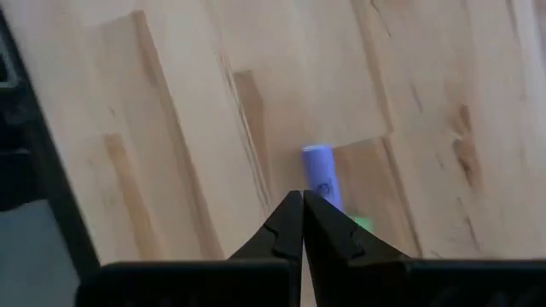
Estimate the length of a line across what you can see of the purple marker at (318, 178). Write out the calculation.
Actual size: about 1.9 cm
Edges: (305, 181), (336, 175)
Apparent size = sqrt((336 - 305)^2 + (181 - 175)^2) = 32 px
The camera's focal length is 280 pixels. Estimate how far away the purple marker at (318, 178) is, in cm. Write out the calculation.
Distance = focal length * actual size / apparent size = 280 * 1.9 / 32 = 16.6 cm
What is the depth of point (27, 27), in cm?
18.4
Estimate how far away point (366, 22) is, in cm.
16.3
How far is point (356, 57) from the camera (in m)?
0.166
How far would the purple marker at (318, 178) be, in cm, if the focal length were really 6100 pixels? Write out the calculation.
Distance = focal length * actual size / apparent size = 6100 * 1.9 / 32 = 362.2 cm
